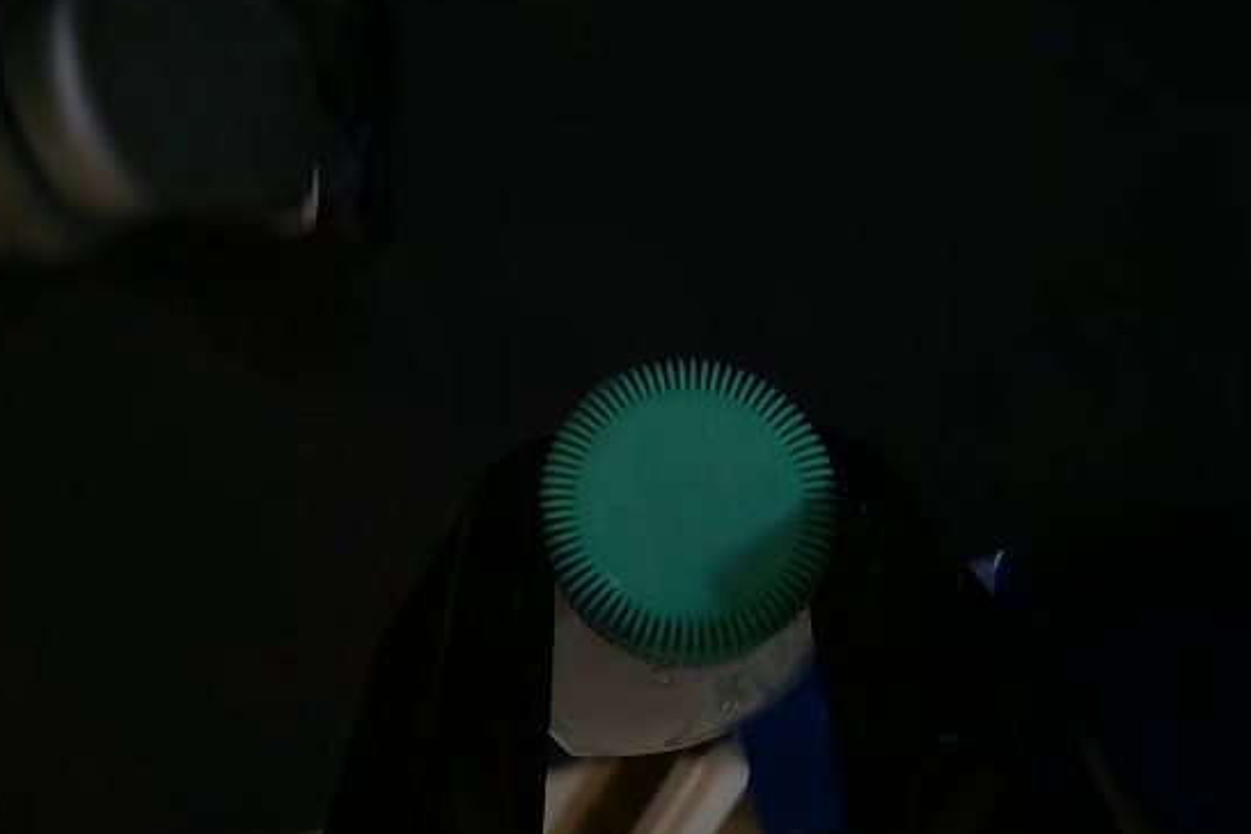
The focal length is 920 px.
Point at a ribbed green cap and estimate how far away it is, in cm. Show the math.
Position in the image: (690, 482)
Endpoints: (654, 364), (727, 658)
Span in the image = √((727 − 654)² + (658 − 364)²) = 303 px
Physical span ≈ 2.8 cm
Depth = focal length × physical span / span in the image = 920 × 2.8 / 303 = 8.5 cm
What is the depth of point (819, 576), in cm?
8.4
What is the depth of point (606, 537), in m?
0.08
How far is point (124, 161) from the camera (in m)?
0.23
